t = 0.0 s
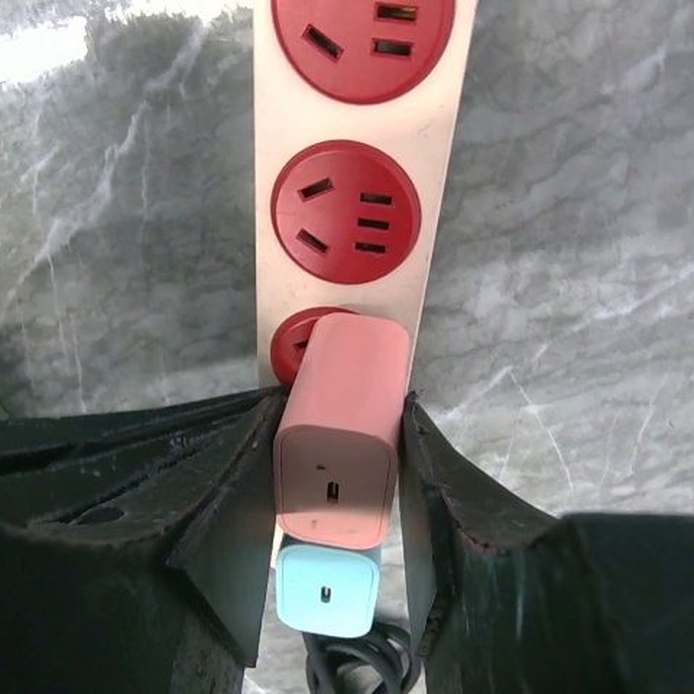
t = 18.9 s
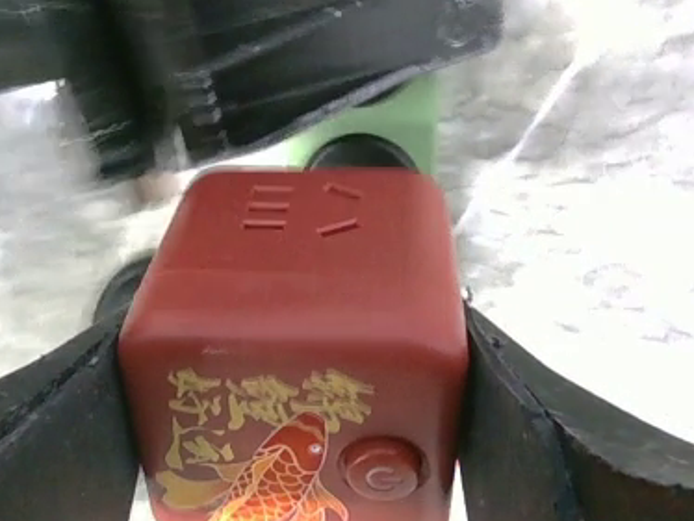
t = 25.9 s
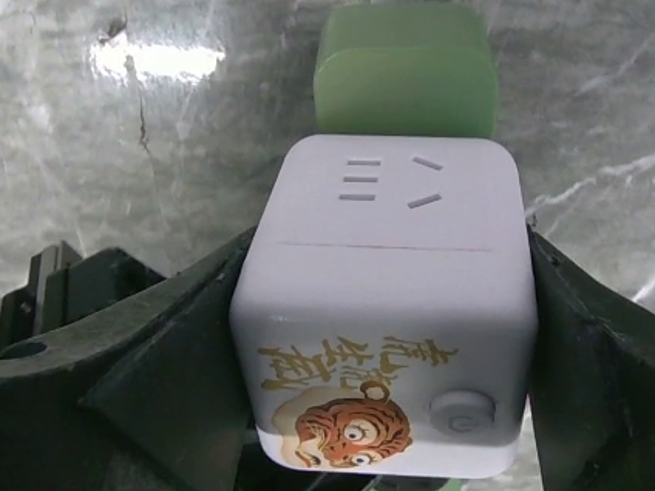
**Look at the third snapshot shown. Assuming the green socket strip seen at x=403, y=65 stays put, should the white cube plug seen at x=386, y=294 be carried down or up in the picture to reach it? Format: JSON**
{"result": "up"}

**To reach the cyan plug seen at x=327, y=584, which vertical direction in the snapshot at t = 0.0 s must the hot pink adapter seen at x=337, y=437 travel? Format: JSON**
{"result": "down"}

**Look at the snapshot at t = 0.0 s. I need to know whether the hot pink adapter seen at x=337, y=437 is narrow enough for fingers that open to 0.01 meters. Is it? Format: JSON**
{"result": false}

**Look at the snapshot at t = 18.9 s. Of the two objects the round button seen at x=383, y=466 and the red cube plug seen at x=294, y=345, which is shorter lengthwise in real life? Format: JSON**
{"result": "round button"}

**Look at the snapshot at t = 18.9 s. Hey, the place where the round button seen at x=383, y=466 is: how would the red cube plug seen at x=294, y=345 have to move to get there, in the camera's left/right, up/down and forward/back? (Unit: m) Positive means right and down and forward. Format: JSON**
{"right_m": 0.014, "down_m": 0.020, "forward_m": 0.005}

